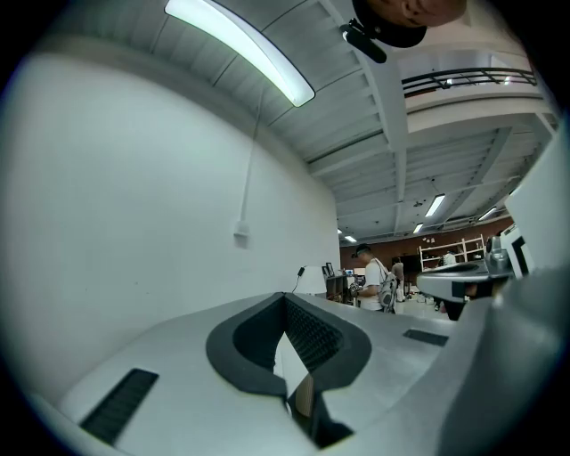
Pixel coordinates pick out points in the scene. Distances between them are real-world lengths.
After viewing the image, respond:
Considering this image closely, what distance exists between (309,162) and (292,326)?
7.137ft

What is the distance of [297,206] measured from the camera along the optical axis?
58.67 inches

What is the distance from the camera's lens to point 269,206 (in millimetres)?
1126

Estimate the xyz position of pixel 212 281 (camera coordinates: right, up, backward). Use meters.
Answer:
(-0.399, -0.296, -0.660)

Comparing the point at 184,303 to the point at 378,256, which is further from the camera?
the point at 378,256

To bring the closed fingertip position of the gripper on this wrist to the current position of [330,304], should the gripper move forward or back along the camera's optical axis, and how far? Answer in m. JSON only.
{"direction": "back", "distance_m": 0.023}

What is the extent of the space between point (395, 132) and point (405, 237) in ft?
16.863

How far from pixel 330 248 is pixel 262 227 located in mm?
1466

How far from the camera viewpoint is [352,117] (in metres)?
1.170

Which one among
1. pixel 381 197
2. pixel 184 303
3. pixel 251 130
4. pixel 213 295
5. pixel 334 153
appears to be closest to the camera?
pixel 184 303

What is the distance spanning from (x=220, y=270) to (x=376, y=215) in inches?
171.75

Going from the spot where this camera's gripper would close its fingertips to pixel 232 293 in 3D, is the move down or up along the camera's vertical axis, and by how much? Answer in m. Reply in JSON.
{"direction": "down", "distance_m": 0.341}

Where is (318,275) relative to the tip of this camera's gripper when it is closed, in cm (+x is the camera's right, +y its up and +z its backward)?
(21.7, -26.6, -75.4)

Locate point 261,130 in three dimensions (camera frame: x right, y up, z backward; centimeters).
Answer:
(-24.4, 101.7, -120.9)

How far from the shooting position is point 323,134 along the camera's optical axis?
4.717ft

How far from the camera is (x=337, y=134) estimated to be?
141.9 cm

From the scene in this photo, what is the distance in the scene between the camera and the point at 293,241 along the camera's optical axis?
4.295ft

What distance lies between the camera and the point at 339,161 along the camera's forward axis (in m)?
1.649

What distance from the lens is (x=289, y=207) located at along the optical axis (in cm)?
135.1

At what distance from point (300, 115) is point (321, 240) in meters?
1.591

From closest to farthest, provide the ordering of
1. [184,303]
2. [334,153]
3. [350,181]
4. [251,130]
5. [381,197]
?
1. [184,303]
2. [251,130]
3. [334,153]
4. [350,181]
5. [381,197]

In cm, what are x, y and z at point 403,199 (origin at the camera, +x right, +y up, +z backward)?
(269.2, 66.7, -246.1)

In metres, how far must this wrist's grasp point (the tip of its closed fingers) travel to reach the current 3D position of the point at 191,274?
0.700

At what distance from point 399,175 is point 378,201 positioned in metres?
1.350

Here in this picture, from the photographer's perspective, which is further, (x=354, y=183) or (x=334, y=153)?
(x=354, y=183)

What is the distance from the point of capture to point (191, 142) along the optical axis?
660 mm

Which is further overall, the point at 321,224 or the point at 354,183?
the point at 354,183
